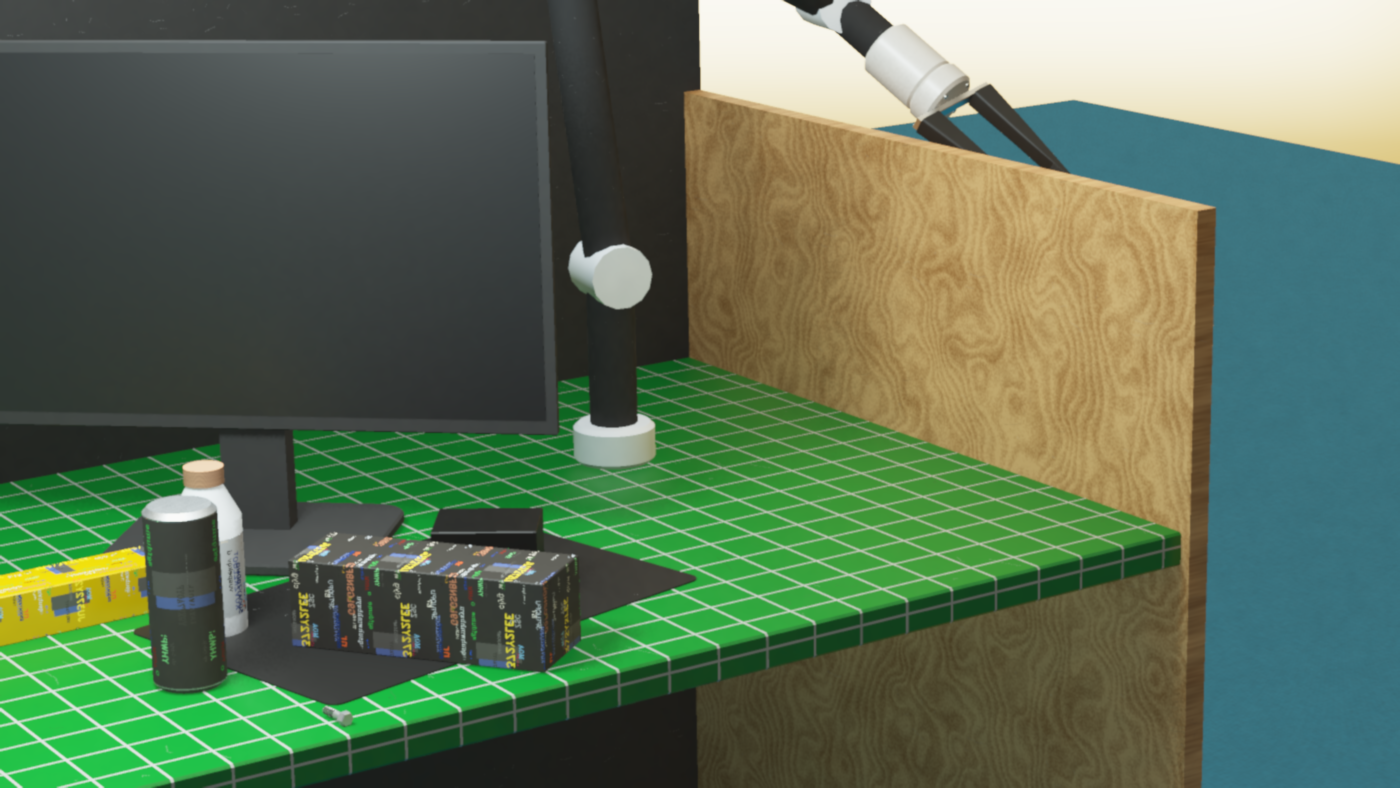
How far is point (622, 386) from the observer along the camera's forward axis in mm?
2723

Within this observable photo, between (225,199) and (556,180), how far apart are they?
22.51 inches

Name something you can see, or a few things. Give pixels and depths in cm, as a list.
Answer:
- monitor [277, 251]: 246.5 cm
- bolt [338, 715]: 213.9 cm

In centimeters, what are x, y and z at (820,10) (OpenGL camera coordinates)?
(11.4, 36.2, -292.1)

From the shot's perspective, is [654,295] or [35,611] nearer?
[35,611]

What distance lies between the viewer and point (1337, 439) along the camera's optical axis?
5246 millimetres

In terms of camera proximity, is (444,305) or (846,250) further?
(846,250)

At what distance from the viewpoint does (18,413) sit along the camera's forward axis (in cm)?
253.2

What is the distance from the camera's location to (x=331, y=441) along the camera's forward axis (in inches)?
111.55

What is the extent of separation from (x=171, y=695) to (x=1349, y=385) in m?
3.726

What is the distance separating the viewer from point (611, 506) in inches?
103.23

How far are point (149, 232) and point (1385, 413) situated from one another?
3.353m

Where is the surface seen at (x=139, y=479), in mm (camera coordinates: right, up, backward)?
(-494, -75, -2726)

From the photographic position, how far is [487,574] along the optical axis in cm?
223.4

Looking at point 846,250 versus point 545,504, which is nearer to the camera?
point 545,504

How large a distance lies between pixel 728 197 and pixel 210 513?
37.11 inches

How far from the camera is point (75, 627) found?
7.679 feet

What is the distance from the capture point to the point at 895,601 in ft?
7.776
